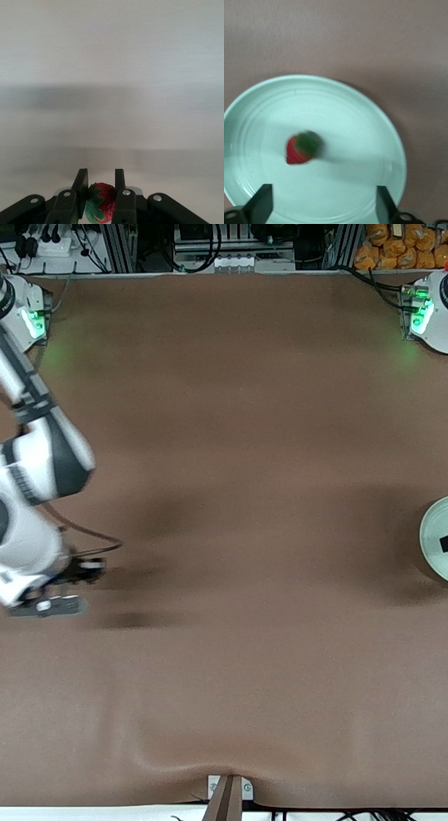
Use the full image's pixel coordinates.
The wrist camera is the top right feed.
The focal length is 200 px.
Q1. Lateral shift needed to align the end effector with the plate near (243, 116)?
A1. left 87 mm

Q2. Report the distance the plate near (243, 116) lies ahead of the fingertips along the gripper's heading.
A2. approx. 46 mm

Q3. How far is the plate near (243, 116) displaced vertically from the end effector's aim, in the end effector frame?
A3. up 66 mm

